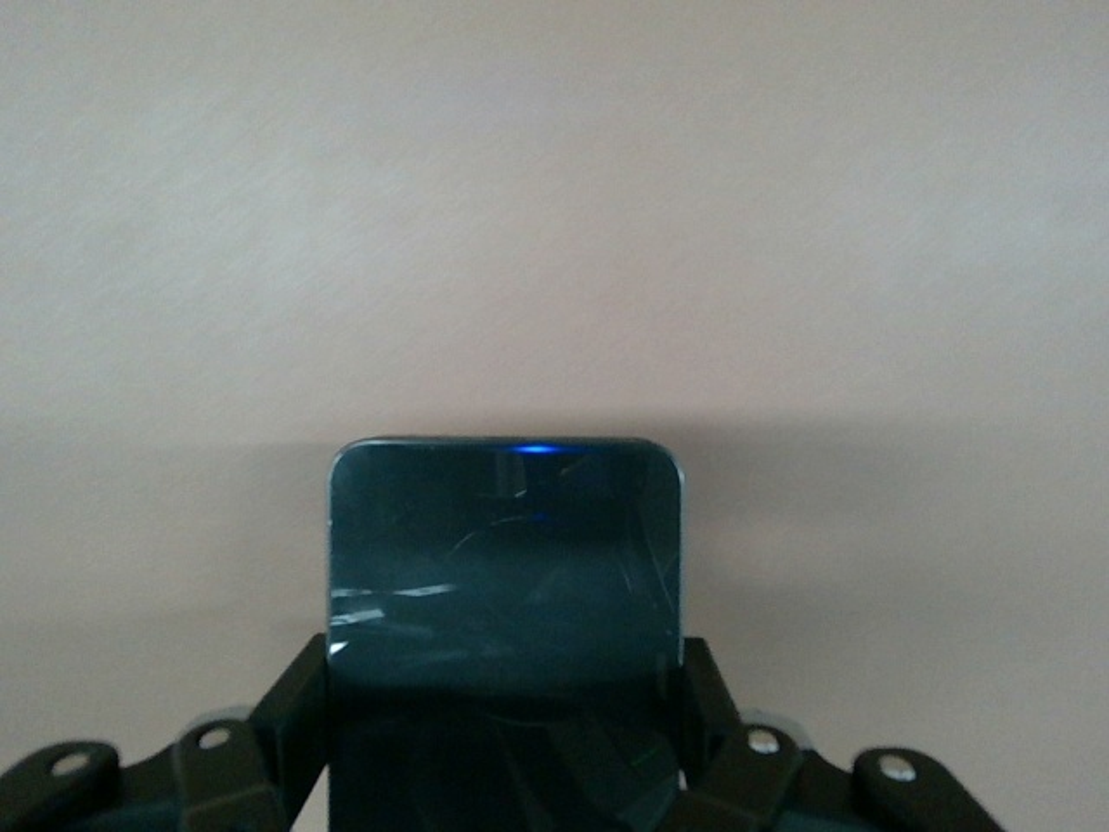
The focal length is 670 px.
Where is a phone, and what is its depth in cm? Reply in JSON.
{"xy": [506, 598], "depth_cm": 13.3}
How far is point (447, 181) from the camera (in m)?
0.187
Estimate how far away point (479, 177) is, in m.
0.188
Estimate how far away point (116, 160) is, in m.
0.178
